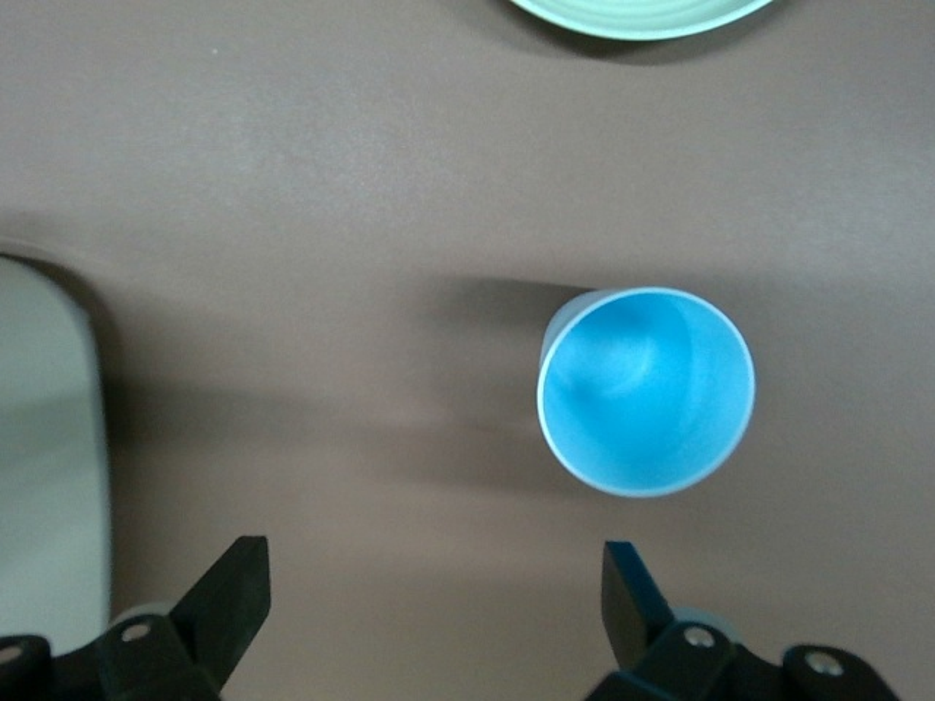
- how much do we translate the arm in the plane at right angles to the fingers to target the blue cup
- 9.6 centimetres right and 3.9 centimetres up
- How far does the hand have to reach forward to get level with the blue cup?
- 11.5 centimetres
